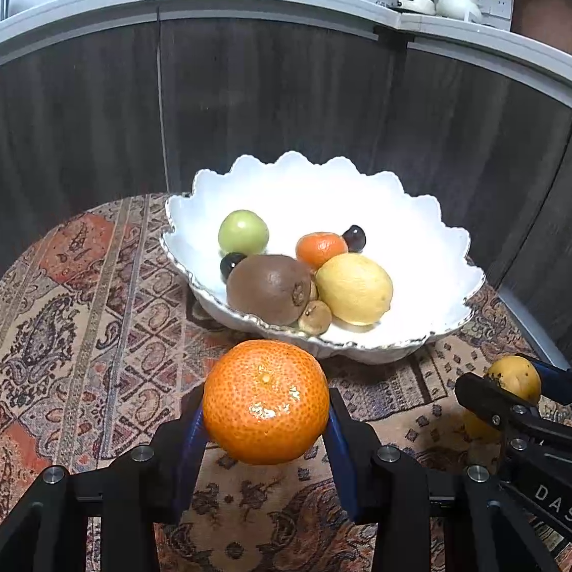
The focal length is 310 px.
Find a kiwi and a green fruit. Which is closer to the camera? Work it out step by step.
Kiwi: at (268, 289), depth: about 20.7 cm
Green fruit: at (242, 232), depth: about 26.4 cm
Depths: 20.7 < 26.4
Closer: kiwi
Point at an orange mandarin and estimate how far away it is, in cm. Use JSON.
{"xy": [266, 401], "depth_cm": 9.2}
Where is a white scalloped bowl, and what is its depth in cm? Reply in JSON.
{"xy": [421, 236], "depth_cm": 29.5}
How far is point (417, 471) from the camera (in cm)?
6.5
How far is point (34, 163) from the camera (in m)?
0.358
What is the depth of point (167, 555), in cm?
13.3
